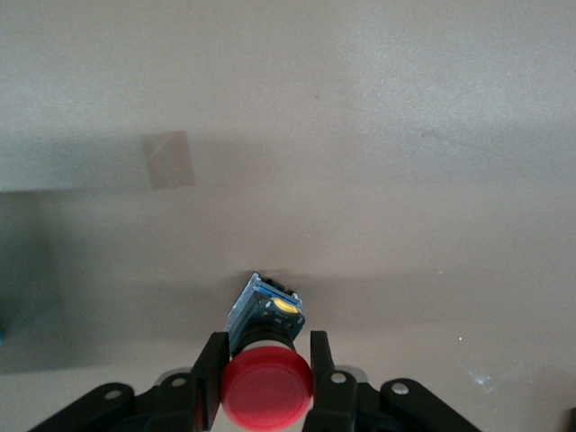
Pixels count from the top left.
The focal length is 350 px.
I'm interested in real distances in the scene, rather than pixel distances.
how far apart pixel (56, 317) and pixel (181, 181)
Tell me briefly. roughly 114mm
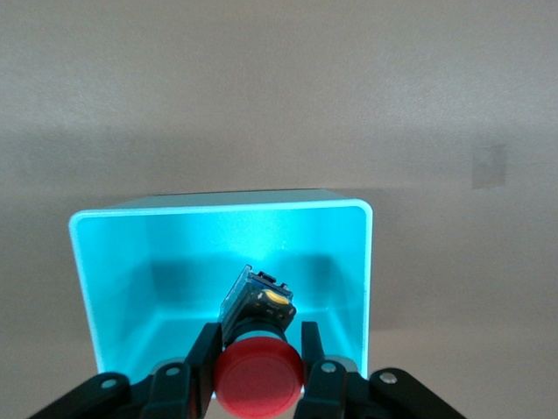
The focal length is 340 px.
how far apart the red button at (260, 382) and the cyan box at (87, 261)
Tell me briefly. roughly 101mm
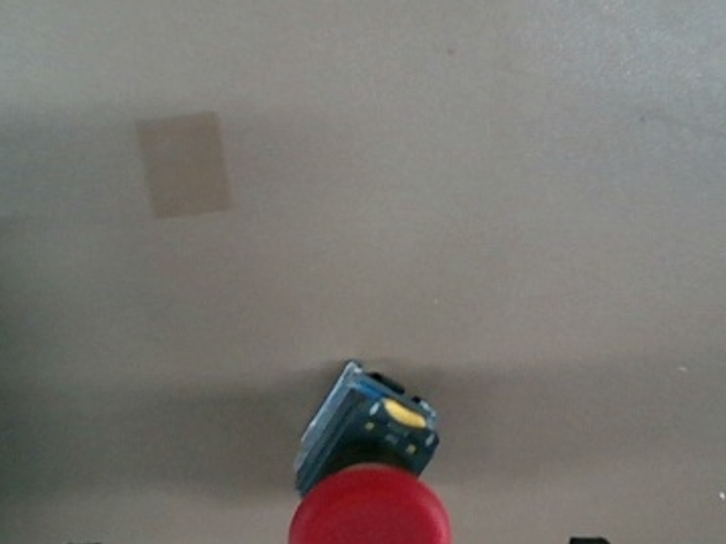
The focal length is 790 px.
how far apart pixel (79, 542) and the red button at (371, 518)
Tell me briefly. roughly 131mm
